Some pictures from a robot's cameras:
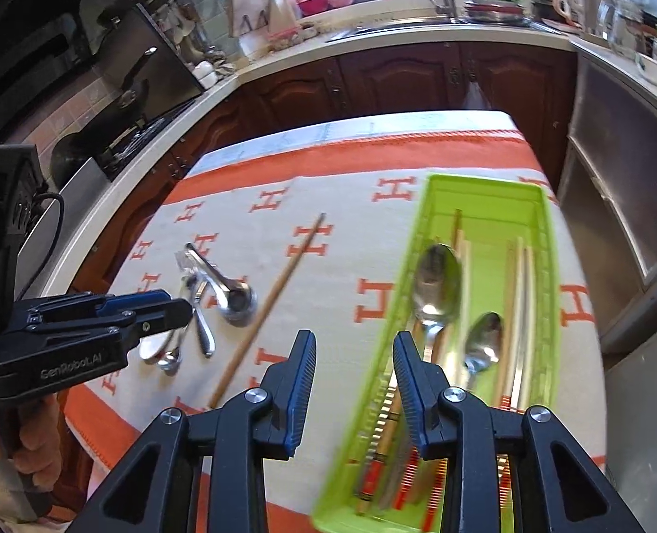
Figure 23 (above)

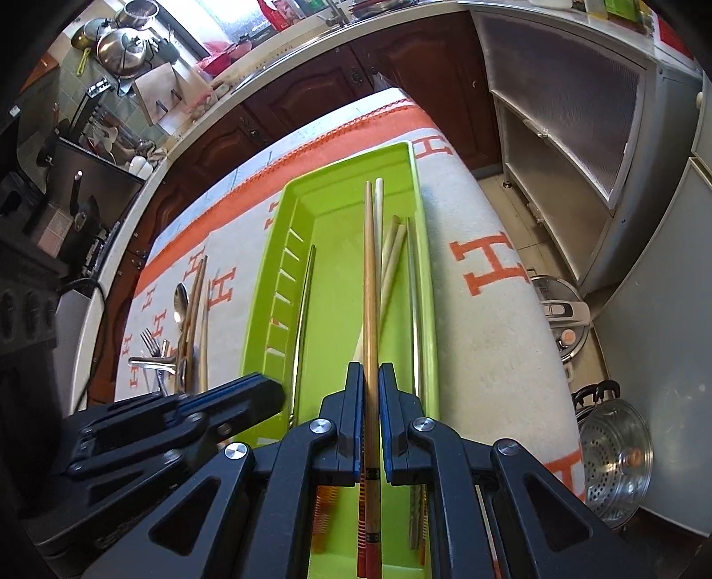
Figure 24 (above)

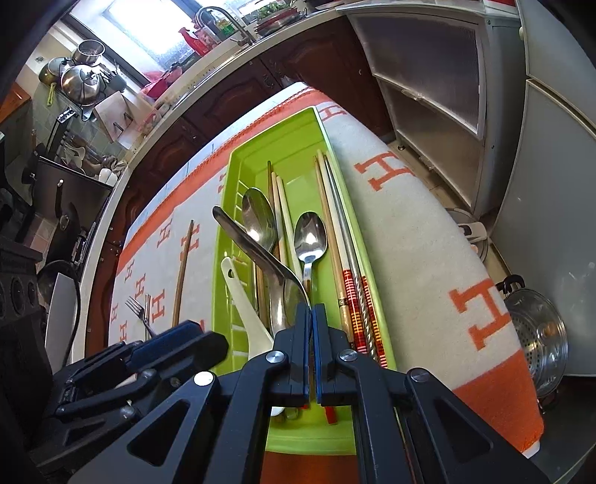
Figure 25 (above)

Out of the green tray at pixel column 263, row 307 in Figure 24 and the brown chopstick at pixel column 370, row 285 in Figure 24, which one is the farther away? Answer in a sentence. The green tray is further away.
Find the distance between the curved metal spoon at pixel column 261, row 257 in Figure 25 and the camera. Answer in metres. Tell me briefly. Estimated at 0.153m.
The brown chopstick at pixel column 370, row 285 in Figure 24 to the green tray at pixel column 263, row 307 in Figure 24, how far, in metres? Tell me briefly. About 0.088m apart.
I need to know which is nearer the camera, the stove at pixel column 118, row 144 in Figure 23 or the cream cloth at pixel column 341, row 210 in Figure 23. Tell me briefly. Should be the cream cloth.
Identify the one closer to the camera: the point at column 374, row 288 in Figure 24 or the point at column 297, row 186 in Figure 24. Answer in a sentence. The point at column 374, row 288 in Figure 24 sits closer.
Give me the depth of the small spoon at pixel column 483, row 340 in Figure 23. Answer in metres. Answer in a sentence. The camera is 0.181m from the small spoon at pixel column 483, row 340 in Figure 23.
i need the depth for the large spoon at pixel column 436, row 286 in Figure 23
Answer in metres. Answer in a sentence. Its depth is about 0.203m.
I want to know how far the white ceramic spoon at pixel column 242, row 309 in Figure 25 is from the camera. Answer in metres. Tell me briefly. Around 0.159m.
